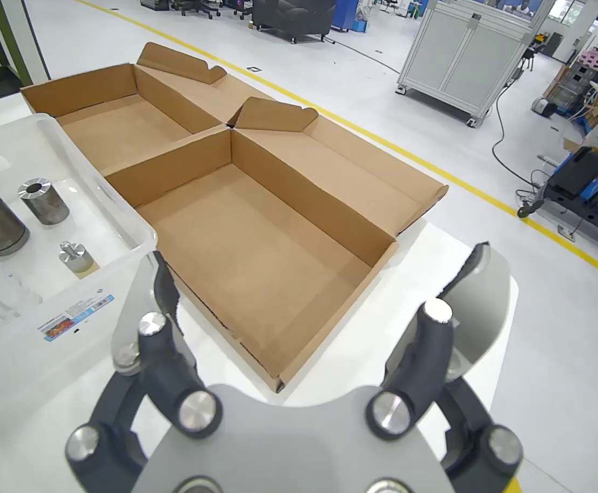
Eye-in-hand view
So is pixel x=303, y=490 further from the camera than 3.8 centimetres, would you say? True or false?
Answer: true
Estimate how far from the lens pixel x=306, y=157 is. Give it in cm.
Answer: 44.7 centimetres.
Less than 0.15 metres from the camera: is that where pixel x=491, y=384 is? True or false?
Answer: false
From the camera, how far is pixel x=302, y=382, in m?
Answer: About 0.285 metres from the camera.
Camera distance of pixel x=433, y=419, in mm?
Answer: It's roughly 281 millimetres from the lens.
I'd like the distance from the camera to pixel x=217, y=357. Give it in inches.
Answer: It's about 11.2 inches away.
